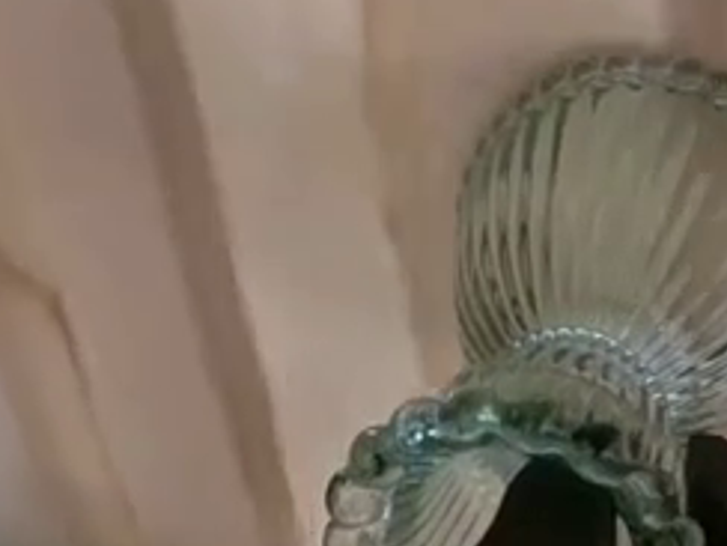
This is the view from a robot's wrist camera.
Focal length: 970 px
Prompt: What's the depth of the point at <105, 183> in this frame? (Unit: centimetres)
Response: Approximately 20.9 cm.

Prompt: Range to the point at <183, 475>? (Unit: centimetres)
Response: The camera is 23.7 cm from the point at <183, 475>.

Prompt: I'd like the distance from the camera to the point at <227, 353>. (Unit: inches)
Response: It's 8.5 in away.

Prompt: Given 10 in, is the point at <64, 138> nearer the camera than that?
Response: yes

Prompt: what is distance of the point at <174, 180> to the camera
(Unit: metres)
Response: The depth is 0.203 m.

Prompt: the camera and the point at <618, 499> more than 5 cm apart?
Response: yes

